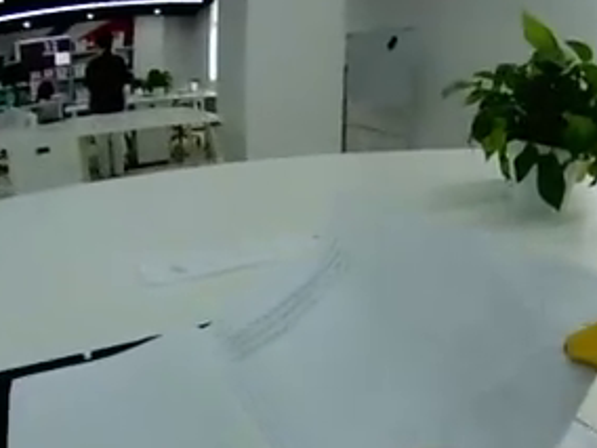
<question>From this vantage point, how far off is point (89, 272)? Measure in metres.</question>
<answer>0.512 m</answer>
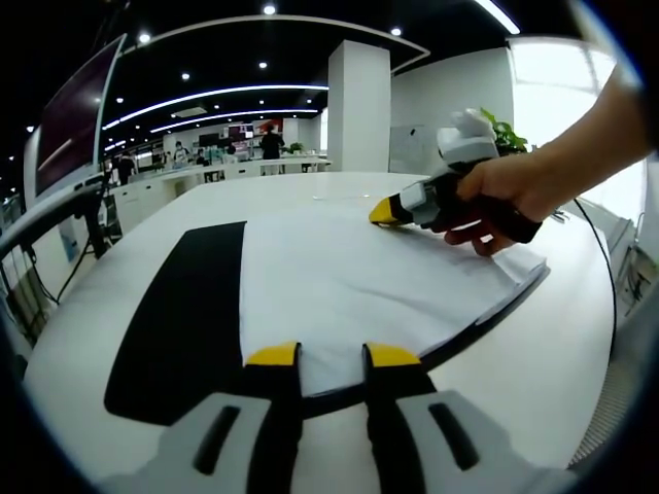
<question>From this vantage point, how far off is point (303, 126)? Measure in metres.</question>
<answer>6.075 m</answer>
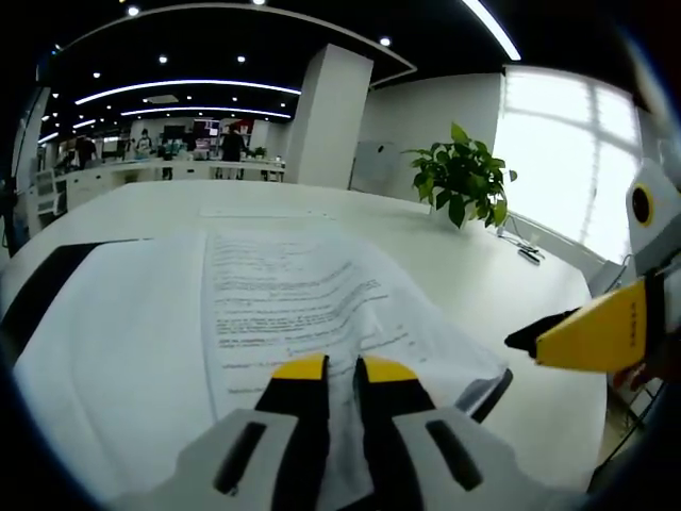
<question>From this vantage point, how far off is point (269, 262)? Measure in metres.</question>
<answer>0.217 m</answer>
